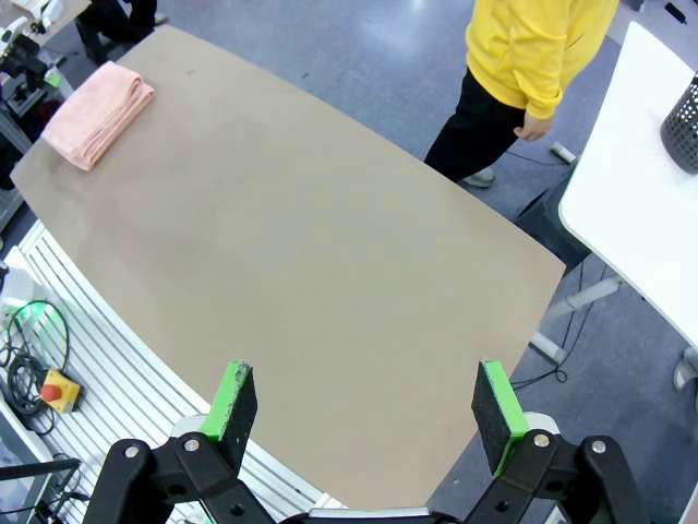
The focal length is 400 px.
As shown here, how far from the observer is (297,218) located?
70.9 cm

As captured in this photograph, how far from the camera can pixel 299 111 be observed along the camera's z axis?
30.82 inches

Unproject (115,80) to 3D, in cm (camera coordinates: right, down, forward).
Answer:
(-56.0, -44.9, 74.3)

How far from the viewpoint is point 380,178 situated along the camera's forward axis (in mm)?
742

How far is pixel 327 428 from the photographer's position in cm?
60.3

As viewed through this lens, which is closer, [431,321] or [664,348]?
[431,321]

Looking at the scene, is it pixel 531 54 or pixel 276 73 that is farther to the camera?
pixel 276 73

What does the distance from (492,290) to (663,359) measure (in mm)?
1675

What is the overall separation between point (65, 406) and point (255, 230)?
57.9cm

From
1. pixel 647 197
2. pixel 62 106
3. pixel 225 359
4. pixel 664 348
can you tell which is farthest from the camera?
pixel 664 348

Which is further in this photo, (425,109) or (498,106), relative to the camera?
(425,109)

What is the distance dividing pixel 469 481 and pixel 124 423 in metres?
1.287

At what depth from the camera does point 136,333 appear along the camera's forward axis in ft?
2.074

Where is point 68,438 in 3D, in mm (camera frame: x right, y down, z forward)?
(-653, 390, 684)

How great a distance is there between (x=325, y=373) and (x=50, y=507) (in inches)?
30.49

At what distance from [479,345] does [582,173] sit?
1.620 ft

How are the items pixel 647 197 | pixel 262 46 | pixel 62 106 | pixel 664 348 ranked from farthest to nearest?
pixel 262 46
pixel 664 348
pixel 647 197
pixel 62 106

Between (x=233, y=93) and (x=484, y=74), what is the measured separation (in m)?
0.608

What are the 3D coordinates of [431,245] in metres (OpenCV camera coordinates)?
(0.146, -0.044, 0.706)

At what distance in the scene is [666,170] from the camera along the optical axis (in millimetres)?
813

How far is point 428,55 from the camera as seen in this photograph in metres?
2.009

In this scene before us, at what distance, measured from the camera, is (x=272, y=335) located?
0.644 m

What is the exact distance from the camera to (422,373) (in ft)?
2.088
